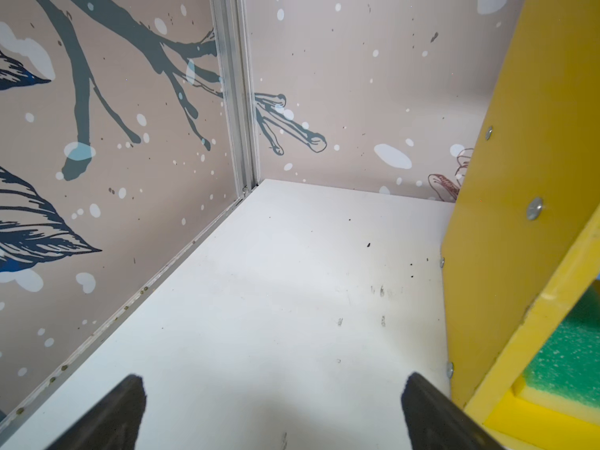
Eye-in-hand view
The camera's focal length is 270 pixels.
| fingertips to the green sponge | 21.9 cm. |
